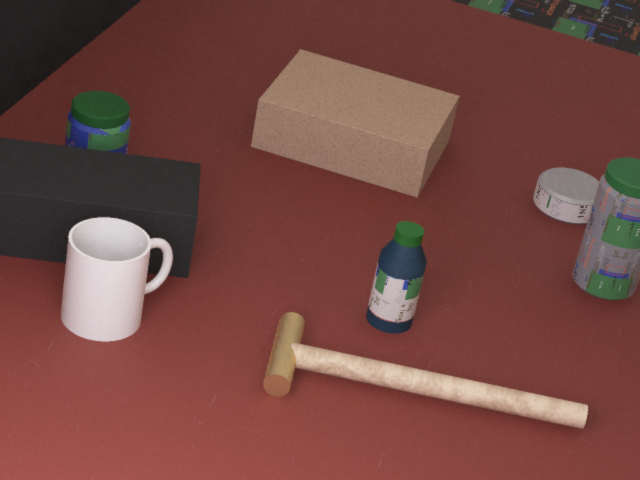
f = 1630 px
the can near (x=566, y=195) distance to camera:
1.97 m
nearer to lens (the box near (x=355, y=122) / the mug near (x=108, y=286)):
the mug
the hammer near (x=406, y=379) vs the spot at pixel (x=304, y=37) nearer:
the hammer near (x=406, y=379)
